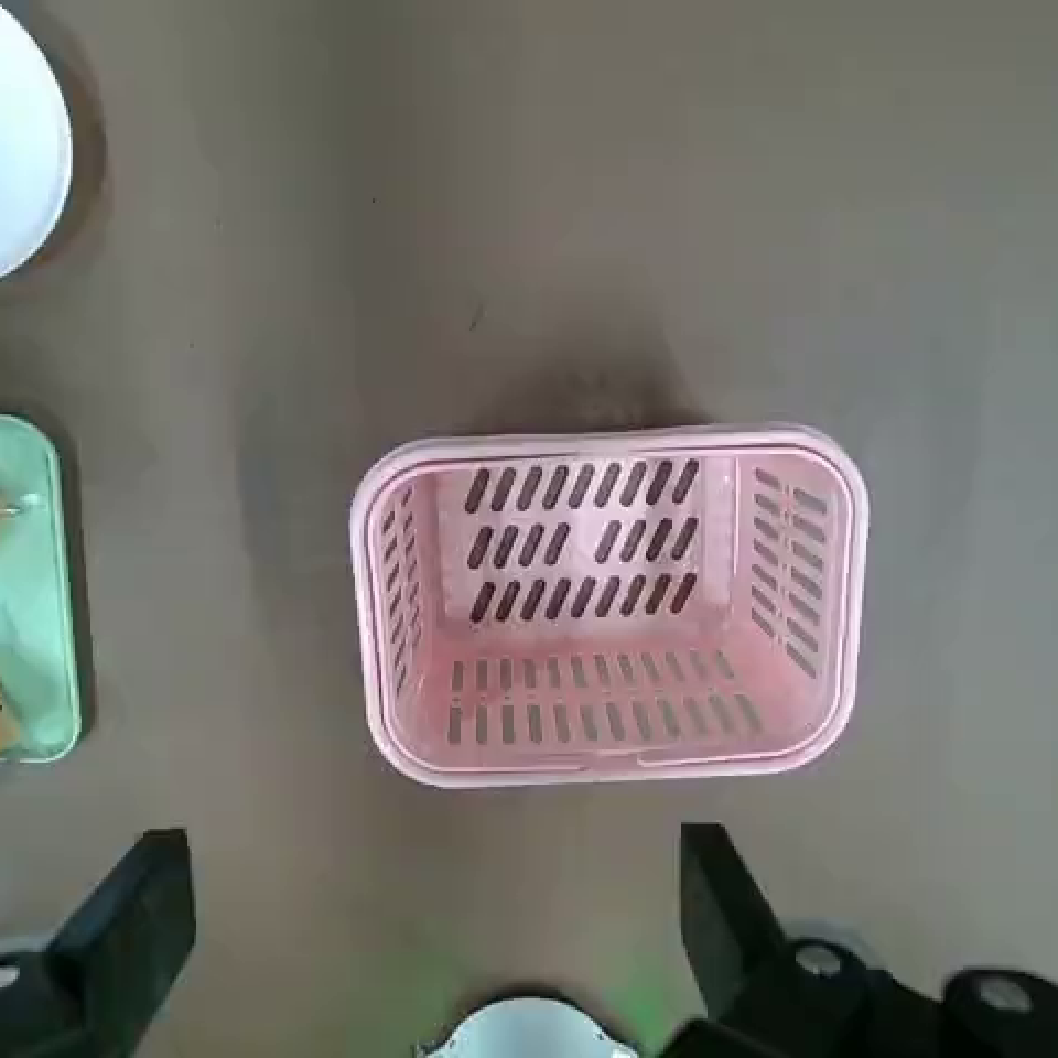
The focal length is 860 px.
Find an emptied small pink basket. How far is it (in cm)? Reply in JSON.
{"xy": [598, 607], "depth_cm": 62.1}
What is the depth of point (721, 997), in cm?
11.0
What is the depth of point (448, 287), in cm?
56.4
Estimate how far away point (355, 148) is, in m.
0.54
